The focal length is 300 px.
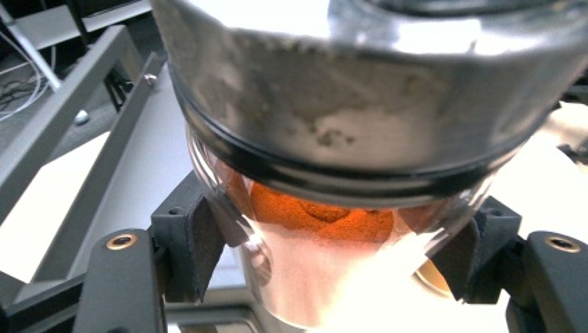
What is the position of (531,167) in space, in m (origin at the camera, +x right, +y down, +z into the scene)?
(0.234, 0.001, 0.291)

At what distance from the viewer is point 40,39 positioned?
5.831ft

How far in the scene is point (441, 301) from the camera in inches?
8.93

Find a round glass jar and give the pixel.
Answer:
(326, 229)

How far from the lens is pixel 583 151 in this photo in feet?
0.991

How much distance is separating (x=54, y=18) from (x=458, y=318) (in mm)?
2359

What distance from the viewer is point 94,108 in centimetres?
164.5

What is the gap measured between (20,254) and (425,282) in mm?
354

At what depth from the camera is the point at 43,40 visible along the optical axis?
70.17 inches

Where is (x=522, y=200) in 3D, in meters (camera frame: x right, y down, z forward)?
(0.207, 0.031, 0.268)

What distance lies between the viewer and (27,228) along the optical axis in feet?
0.966

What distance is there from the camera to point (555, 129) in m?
0.326

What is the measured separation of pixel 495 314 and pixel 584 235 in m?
0.117

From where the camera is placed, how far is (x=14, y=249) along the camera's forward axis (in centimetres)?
27.7
